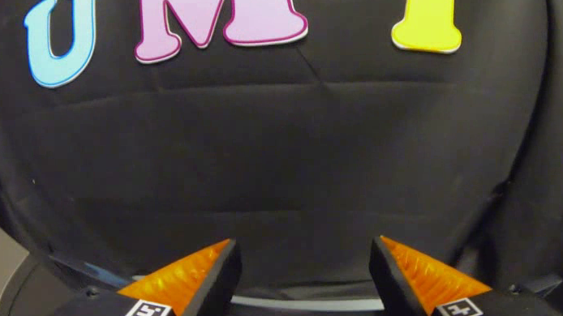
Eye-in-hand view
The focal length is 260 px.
Out of the surface at x=270, y=247 and the surface at x=120, y=92, closest to the camera is the surface at x=120, y=92.
The distance from the surface at x=440, y=6 to the surface at x=334, y=217 is 0.587 metres.
The surface at x=334, y=217 sits 0.614 metres from the camera.
The distance from the camera to the surface at x=474, y=176 is 0.513 metres.
Between the surface at x=368, y=224 and the surface at x=335, y=19, the more distant from the lens is the surface at x=368, y=224.
